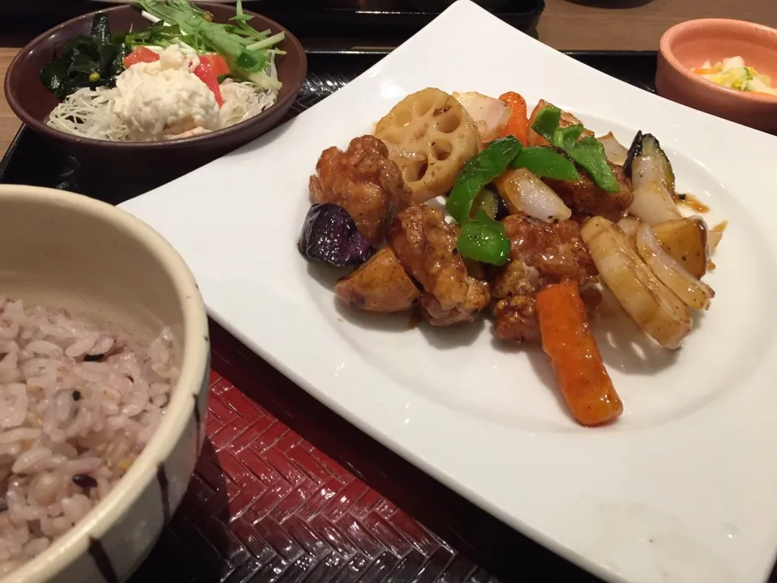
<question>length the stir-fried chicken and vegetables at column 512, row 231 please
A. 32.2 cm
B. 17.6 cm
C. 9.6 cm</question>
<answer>B. 17.6 cm</answer>
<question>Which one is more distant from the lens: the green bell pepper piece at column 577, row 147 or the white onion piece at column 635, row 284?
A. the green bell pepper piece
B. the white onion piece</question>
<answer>A. the green bell pepper piece</answer>
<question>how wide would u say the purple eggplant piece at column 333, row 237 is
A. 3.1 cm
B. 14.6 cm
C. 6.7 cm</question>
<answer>A. 3.1 cm</answer>
